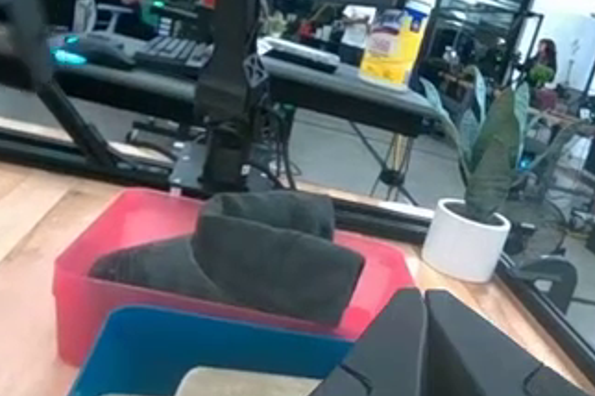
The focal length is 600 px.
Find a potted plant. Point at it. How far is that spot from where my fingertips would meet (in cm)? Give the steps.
Where the fingertips would meet: at (429, 314), depth ≈ 10.9 cm
Potted plant: at (472, 228), depth ≈ 71.4 cm
Ahead = object depth - fingertip depth = 71.4 - 10.9 = 60.5 cm
Right of the fingertips ≈ 10.9 cm
Down from the fingertips ≈ 0.1 cm
Total distance = sqrt(ahead^2 + right^2 + down^2) = sqrt(60.5^2 + 10.9^2 + 0.1^2) = 61.5 cm
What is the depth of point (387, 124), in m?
1.110
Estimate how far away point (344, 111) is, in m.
1.089
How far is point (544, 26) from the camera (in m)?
4.769
